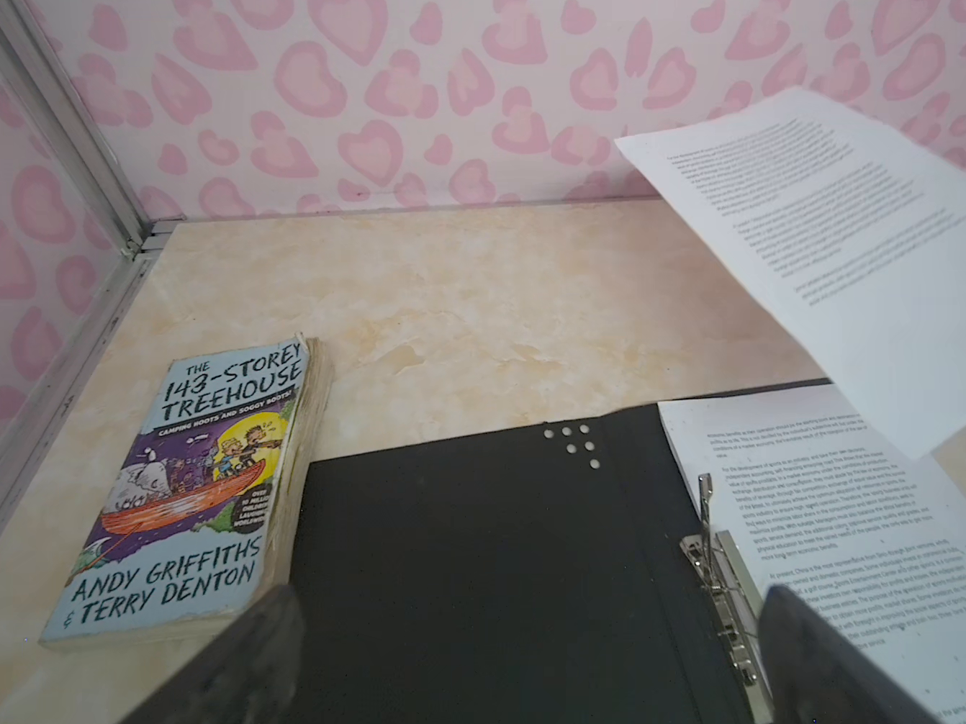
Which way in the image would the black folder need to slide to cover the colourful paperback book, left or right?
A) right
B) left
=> B) left
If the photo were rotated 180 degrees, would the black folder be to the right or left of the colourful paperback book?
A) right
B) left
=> B) left
